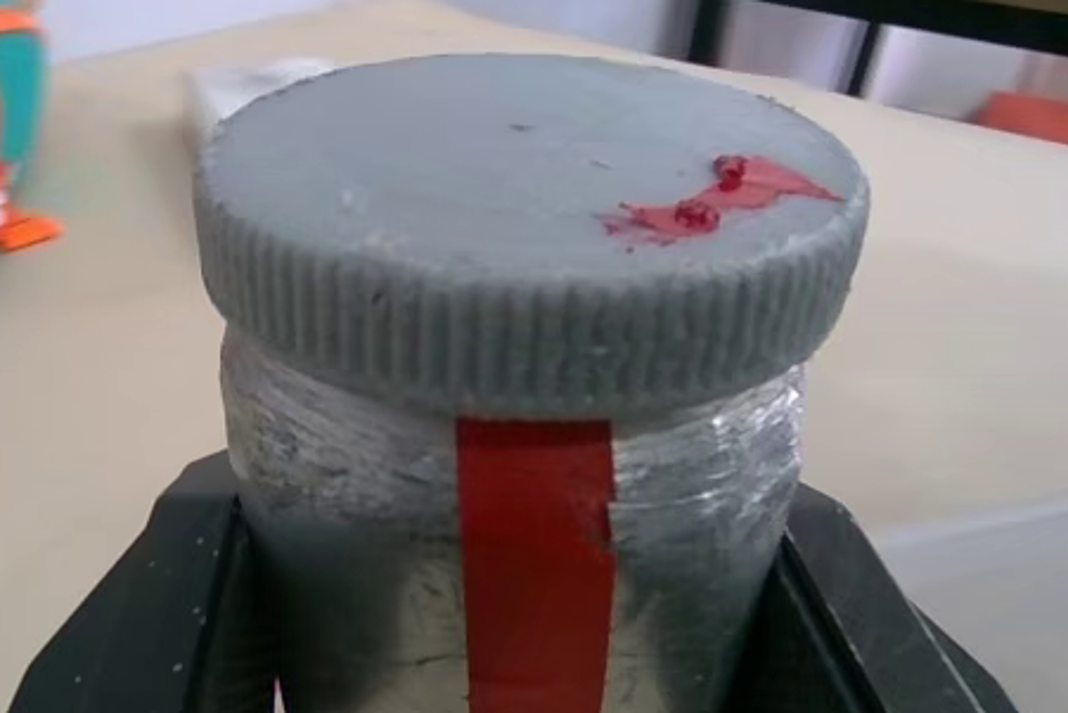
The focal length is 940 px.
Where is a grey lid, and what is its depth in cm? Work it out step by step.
Position in the image: (417, 230)
Opposite edges: (196, 220), (856, 253)
Size in the image = sqrt((856 - 196)^2 + (253 - 220)^2) = 661 px
Physical size ≈ 4.4 cm
Depth = focal length * physical size / size in the image = 940 * 4.4 / 661 = 6.3 cm
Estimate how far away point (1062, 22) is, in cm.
91.7
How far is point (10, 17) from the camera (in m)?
0.35
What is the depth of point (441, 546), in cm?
6.1
